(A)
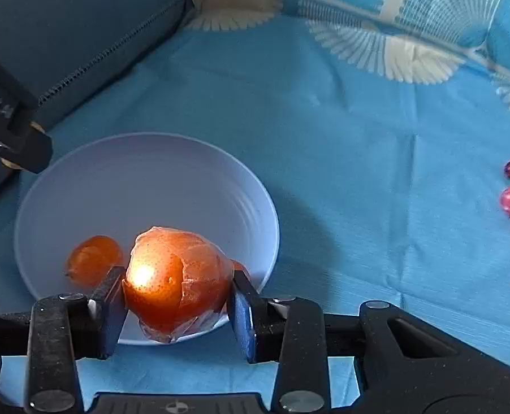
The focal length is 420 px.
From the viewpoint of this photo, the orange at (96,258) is 274 mm away.
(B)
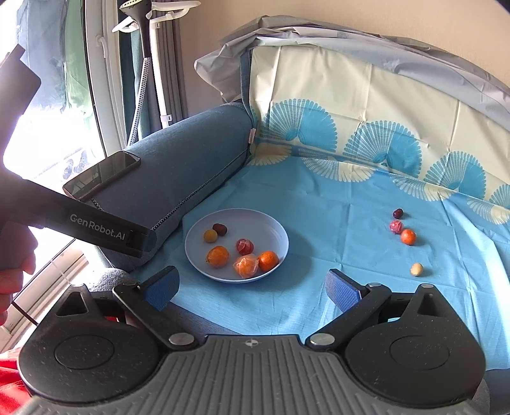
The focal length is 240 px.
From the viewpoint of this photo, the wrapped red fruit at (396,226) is 485 mm away.
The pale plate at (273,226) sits 496 mm from the camera.
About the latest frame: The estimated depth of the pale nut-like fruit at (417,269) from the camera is 385 mm.
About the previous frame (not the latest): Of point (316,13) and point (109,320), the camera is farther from point (316,13).
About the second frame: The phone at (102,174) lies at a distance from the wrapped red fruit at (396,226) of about 636 mm.
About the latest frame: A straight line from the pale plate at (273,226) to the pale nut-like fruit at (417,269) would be 316 mm long.
